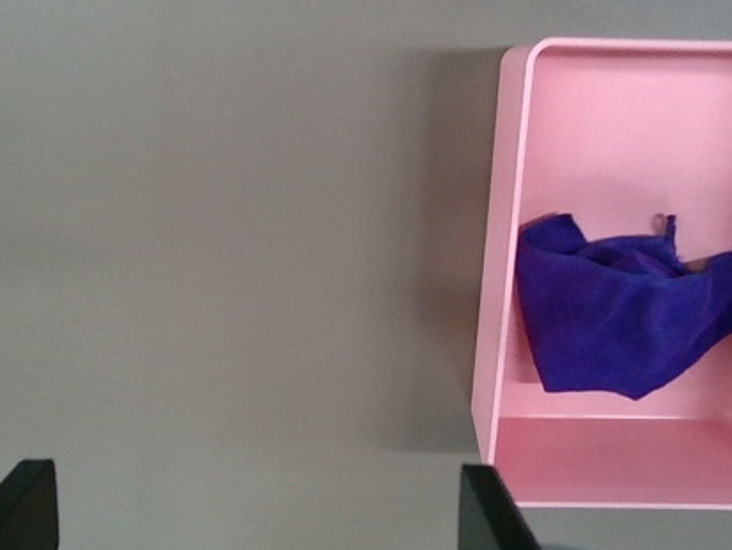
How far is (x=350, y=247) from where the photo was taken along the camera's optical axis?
1.751 ft

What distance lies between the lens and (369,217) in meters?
0.526

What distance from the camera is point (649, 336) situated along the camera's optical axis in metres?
0.526

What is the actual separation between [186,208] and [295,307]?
0.116 meters

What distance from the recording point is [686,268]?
54.1 cm

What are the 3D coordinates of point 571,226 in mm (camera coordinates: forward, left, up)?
(528, -154, 37)

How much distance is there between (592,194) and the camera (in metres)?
0.527

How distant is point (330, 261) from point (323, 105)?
12.1 cm

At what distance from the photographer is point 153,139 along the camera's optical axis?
0.494 metres

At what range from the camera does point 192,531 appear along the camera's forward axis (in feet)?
2.049

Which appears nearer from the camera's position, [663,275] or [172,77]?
[172,77]

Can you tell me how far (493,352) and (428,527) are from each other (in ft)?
0.747

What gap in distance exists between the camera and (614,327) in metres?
0.526

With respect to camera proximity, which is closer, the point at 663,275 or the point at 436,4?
the point at 436,4

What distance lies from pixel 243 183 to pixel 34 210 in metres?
0.165

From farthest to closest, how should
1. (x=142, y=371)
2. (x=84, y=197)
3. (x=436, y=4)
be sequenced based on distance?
(x=142, y=371), (x=84, y=197), (x=436, y=4)

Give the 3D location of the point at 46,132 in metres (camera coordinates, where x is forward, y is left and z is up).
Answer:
(0.488, 0.238, 0.106)

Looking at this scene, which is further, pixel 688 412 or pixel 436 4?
pixel 688 412

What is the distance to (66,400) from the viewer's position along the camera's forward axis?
1.869 ft

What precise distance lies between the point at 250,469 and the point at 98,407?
0.142 meters

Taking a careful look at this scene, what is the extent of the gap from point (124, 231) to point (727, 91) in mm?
458

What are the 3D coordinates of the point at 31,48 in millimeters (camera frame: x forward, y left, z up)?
(466, 241, 163)

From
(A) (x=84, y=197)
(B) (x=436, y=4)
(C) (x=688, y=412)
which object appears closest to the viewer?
(B) (x=436, y=4)
